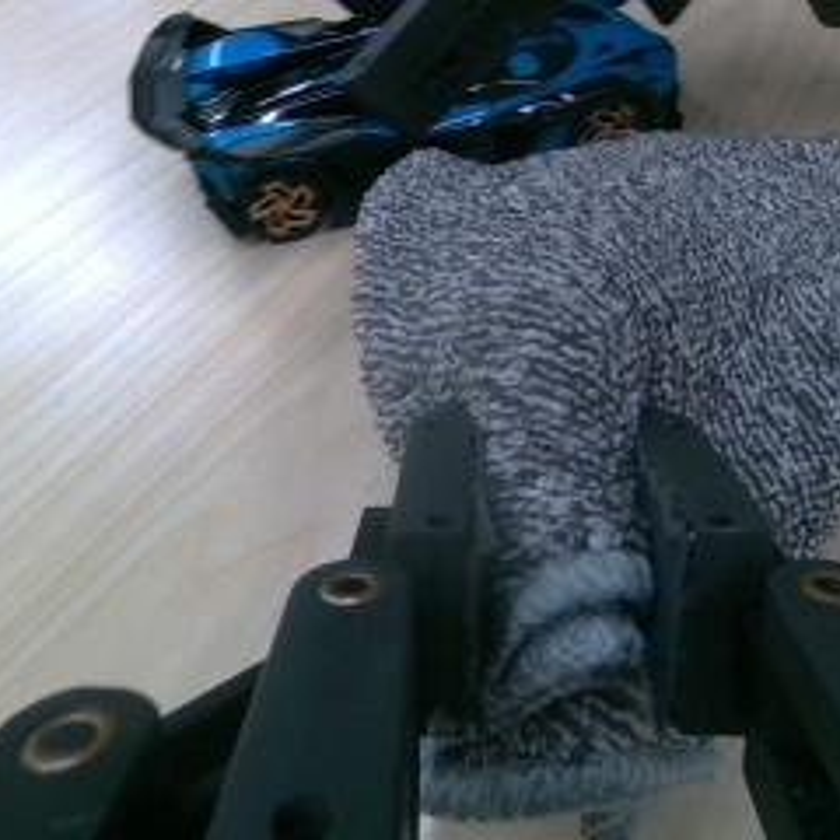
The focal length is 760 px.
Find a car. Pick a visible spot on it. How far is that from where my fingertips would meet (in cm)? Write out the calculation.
Where the fingertips would meet: pixel (541, 471), depth ≈ 11.4 cm
Car: pixel (243, 99), depth ≈ 20.0 cm
Ahead = object depth − fingertip depth = 20.0 − 11.4 = 8.6 cm
Right of the fingertips ≈ -7.1 cm
Down from the fingertips ≈ -9.2 cm
Straight-line distance = √(ahead² + right² + down²) = √(8.6² + (-7.1)² + (-9.2)²) = 14.5 cm
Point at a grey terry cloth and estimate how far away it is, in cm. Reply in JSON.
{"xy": [603, 278], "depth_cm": 10.4}
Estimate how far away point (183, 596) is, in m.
0.15
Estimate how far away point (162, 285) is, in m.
0.20
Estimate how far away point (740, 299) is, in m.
0.11
